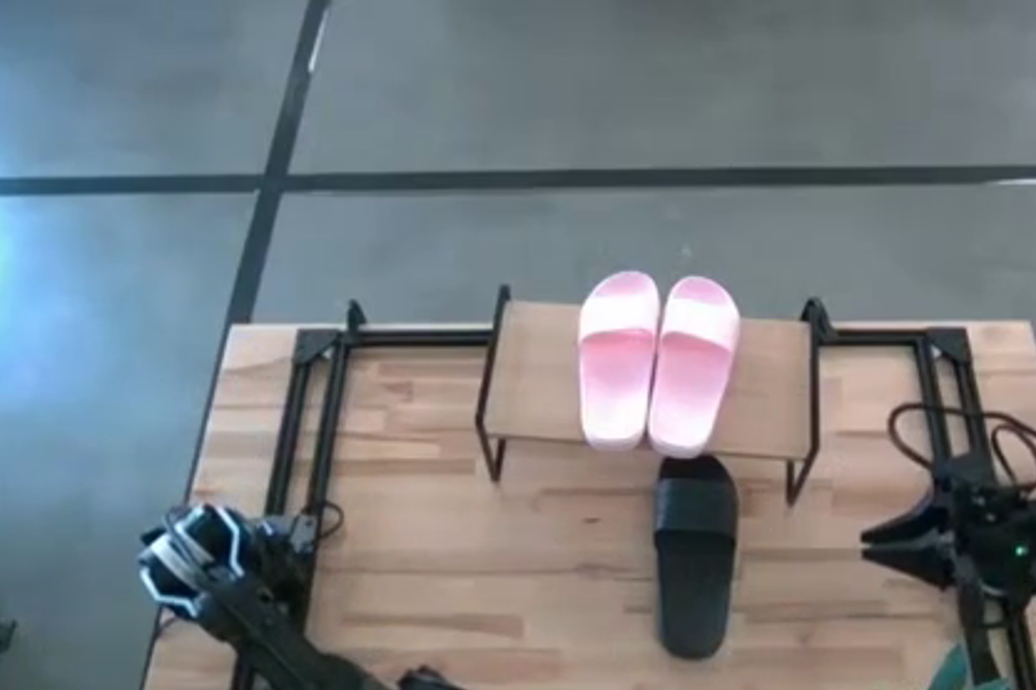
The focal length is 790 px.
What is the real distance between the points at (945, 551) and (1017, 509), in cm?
7.4
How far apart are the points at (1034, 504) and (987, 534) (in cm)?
5.5
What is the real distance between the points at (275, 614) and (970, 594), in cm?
56.1
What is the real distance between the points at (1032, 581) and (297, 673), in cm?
77.0
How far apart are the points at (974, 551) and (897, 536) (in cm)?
7.7
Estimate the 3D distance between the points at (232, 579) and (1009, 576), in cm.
80.6
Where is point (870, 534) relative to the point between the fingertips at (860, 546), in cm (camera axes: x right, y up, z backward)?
1.1, 1.2, -0.3
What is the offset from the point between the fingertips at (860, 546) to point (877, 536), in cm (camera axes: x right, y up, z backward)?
1.8, 0.9, -0.3
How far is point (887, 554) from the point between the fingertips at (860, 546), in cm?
3.4
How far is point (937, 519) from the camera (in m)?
0.757
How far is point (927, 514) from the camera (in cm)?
75.2
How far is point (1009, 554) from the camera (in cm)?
70.1
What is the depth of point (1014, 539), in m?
0.696
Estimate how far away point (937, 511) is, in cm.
75.2
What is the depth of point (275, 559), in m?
0.904
